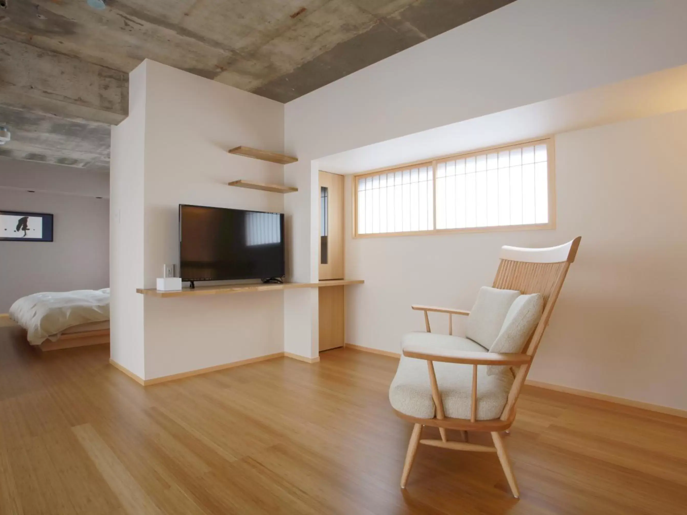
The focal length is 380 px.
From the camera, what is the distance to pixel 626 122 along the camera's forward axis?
2916mm

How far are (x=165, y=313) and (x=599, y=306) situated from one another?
3530 mm

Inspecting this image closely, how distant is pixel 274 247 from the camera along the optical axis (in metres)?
3.97

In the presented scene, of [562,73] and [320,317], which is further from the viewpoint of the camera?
[320,317]

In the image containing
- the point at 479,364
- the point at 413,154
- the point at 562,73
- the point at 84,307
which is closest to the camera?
the point at 479,364

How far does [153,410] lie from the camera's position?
2.62 metres

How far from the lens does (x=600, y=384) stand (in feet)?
9.83

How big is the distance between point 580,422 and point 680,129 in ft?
6.92

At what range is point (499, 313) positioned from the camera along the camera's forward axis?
241 cm

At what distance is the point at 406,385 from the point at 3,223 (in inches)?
322

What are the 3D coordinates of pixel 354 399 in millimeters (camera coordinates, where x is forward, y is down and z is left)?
(2889, 1073, -81)

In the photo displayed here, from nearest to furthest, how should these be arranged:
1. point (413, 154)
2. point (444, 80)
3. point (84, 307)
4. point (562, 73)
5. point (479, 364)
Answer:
point (479, 364) → point (562, 73) → point (444, 80) → point (413, 154) → point (84, 307)

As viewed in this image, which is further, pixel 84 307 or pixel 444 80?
pixel 84 307

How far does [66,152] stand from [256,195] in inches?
163

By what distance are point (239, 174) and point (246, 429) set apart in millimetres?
2516

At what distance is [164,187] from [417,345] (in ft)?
8.25

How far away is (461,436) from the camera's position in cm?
232

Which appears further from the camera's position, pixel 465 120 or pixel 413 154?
pixel 413 154

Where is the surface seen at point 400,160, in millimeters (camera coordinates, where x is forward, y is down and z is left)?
(4038, -1016, -593)

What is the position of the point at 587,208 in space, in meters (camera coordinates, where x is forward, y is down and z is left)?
(3.07, -0.38, -1.90)

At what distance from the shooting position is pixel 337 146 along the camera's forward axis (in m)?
3.72

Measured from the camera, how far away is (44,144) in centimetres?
555

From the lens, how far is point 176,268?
3377 millimetres
